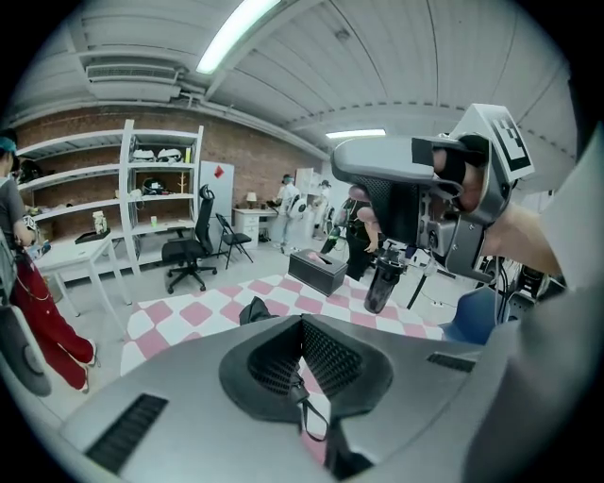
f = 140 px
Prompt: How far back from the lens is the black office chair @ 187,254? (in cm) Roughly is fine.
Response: About 124cm

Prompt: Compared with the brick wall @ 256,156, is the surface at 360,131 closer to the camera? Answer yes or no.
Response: Yes

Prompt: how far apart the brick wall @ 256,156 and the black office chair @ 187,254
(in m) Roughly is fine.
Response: About 2.64m

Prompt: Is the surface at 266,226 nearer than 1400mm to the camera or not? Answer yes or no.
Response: No

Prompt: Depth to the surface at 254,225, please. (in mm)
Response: About 2720mm

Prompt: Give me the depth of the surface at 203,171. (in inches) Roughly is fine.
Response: About 68in

